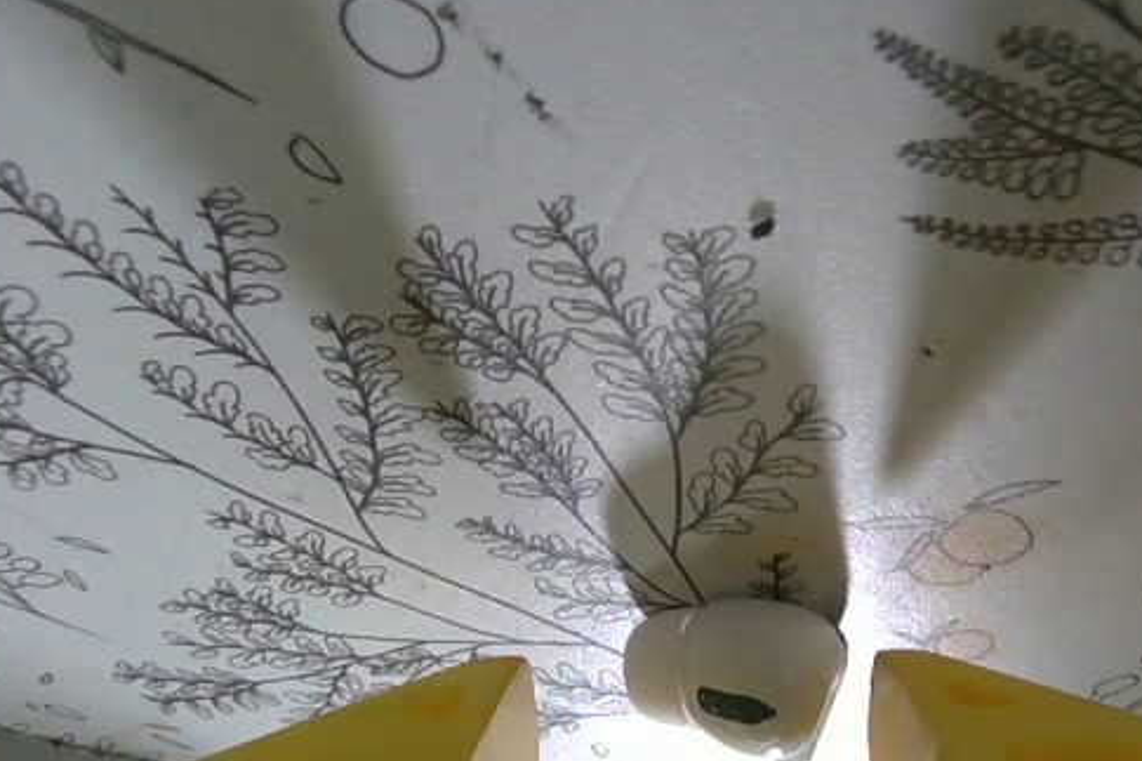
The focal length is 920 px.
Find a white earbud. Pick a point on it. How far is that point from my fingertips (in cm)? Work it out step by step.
Where the fingertips would meet: at (703, 696), depth ≈ 9.3 cm
White earbud: at (735, 677), depth ≈ 9.4 cm
Ahead = object depth - fingertip depth = 9.4 - 9.3 = 0.1 cm
Right of the fingertips ≈ 0.3 cm
Down from the fingertips ≈ -0.2 cm
Total distance = sqrt(ahead^2 + right^2 + down^2) = sqrt(0.1^2 + 0.3^2 + (-0.2)^2) = 0.4 cm
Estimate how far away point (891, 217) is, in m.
0.065
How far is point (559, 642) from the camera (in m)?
0.106
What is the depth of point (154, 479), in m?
0.088
